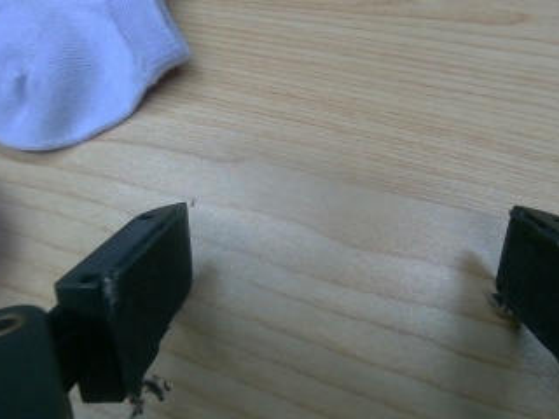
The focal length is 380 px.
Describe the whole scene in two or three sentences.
A pale wooden surface with visible grain fills most of the view. A light purple knitted item that looks like a sock lies at the top left, partly out of frame. Two dark gripper fingers, with some worn edges, reach in from the lower left and the right.
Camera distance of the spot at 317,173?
Approximately 11.6 cm.
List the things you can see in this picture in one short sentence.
There is a light purple sock-like item, a wooden surface and two black gripper fingers.
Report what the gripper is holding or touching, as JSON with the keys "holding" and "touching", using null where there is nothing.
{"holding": null, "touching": null}
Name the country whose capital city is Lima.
Peru
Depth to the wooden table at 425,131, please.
Approximately 12.1 cm.
